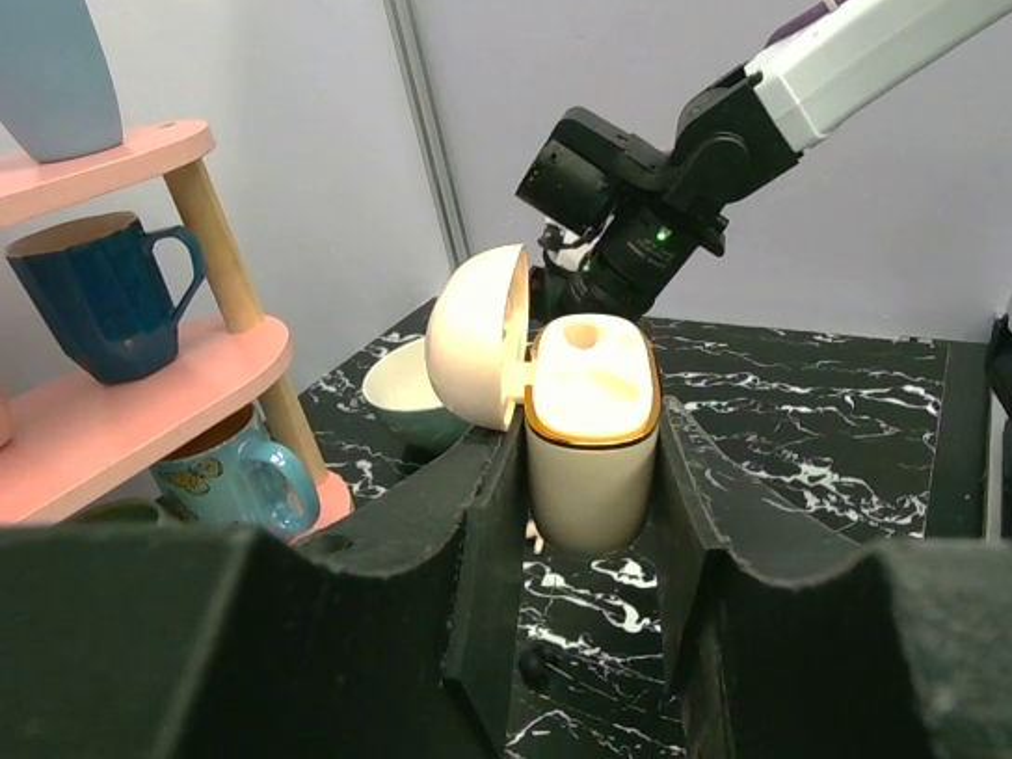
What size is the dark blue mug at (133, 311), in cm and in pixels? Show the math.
Physical size ≈ 11.8 cm
Endpoints: (87, 219), (161, 367)
Size in the image = √((161 - 87)² + (367 - 219)²) = 165 px
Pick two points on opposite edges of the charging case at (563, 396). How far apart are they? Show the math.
Physical size ≈ 5.4 cm
Endpoints: (465, 265), (646, 506)
Size in the image = √((646 - 465)² + (506 - 265)²) = 301 px
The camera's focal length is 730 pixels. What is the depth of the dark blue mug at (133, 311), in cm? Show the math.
Depth = focal length × physical size / size in the image = 730 × 11.8 / 165 = 52.2 cm
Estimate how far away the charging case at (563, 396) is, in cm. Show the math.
Depth = focal length × physical size / size in the image = 730 × 5.4 / 301 = 13.1 cm
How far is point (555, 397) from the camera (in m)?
0.122
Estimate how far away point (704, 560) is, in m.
0.071
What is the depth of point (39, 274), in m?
0.481
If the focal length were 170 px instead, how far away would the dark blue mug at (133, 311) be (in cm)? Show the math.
Depth = focal length × physical size / size in the image = 170 × 11.8 / 165 = 12.2 cm
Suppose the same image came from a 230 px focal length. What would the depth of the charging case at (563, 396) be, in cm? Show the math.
Depth = focal length × physical size / size in the image = 230 × 5.4 / 301 = 4.1 cm
